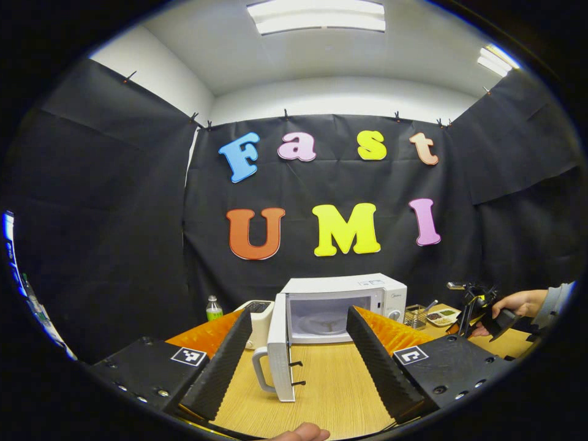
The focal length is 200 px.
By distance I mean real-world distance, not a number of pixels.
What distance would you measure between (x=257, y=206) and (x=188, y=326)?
0.866 m

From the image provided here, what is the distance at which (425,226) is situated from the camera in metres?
0.853

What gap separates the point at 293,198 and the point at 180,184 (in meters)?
0.661

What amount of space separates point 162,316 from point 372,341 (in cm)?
105.8

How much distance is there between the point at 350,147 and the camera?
1.004 metres

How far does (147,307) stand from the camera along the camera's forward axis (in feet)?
2.153

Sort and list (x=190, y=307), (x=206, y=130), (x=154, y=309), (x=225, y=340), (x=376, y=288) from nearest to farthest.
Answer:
(x=225, y=340)
(x=376, y=288)
(x=154, y=309)
(x=190, y=307)
(x=206, y=130)

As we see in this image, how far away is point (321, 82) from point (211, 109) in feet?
3.829

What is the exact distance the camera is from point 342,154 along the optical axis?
1003 mm

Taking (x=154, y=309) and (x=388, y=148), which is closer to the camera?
(x=154, y=309)

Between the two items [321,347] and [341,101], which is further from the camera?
[341,101]

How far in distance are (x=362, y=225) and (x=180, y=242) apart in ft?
3.135

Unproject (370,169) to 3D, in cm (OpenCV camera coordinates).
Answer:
(40.8, -31.2, 96.8)

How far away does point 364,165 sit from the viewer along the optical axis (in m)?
0.978

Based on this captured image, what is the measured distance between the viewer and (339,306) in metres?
0.577

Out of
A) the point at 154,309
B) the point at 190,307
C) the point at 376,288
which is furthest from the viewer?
the point at 190,307

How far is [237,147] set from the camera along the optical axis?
41.50 inches

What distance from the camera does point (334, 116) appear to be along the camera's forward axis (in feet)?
3.412

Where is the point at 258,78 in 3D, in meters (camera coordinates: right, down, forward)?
(-0.422, -1.817, 1.618)

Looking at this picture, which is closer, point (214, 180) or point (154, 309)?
point (154, 309)

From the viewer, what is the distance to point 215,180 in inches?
40.36

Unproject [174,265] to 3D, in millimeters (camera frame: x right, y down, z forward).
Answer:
(-631, 263, 865)

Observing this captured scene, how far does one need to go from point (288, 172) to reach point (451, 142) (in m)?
1.130
